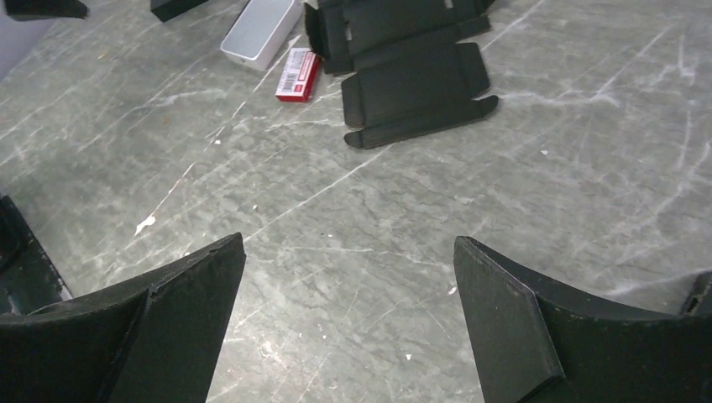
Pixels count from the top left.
Give the horizontal offset in the image from the fingertips to the small red-and-white carton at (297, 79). [metres] -> left: 0.073 metres
gripper pushed 0.6 metres where it points... still short of the small red-and-white carton? (yes/no) -> no
